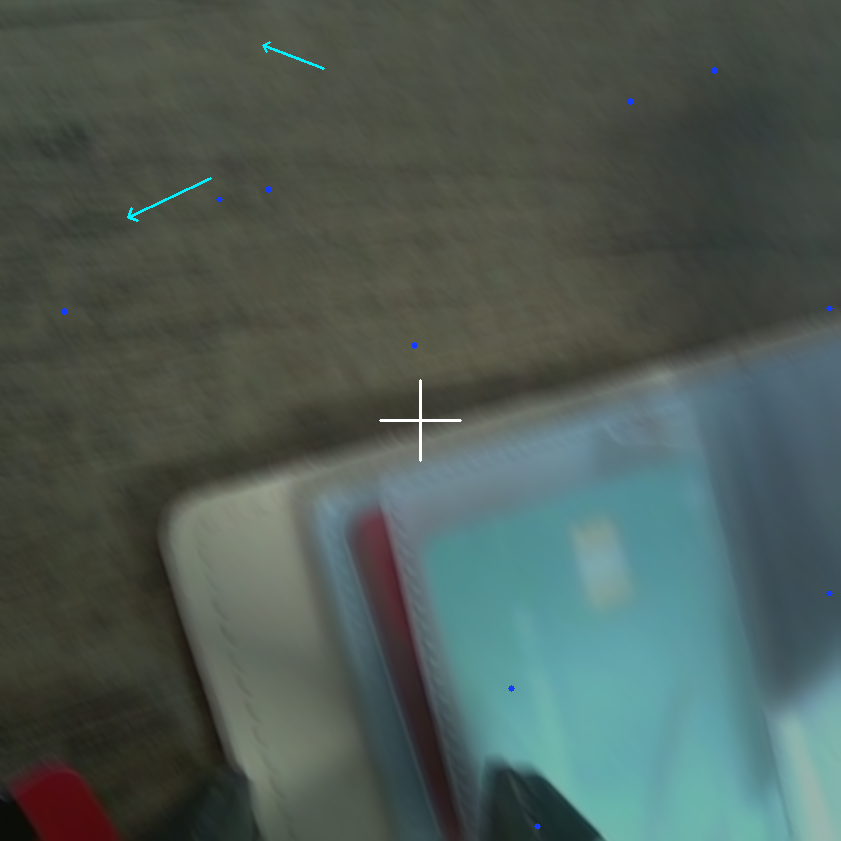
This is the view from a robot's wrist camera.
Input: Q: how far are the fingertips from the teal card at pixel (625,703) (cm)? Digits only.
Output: 4.1
